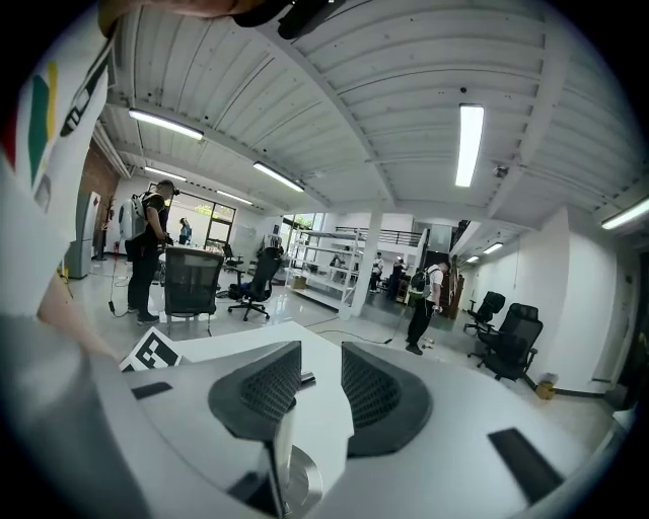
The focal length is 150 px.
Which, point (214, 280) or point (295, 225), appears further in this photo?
point (295, 225)

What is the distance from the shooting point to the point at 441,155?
1.528 m

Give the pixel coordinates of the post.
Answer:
(285, 434)

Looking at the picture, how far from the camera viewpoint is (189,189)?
3692mm

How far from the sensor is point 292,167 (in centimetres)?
283.9

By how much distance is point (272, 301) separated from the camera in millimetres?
3249

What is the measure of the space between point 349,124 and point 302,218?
3.667m

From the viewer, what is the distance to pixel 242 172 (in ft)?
10.464

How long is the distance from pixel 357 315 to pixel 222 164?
4855mm

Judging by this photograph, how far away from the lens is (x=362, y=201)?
144.74 inches

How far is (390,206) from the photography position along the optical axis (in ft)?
10.775

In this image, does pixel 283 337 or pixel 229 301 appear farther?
pixel 229 301

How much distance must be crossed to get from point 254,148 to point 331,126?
1.565m

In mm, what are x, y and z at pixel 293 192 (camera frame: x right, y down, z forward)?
(-786, -1987, 3904)

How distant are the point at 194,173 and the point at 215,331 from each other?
395.0 cm

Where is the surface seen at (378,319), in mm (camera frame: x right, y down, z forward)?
(1406, 1373, 3580)

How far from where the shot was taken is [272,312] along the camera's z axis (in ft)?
8.942
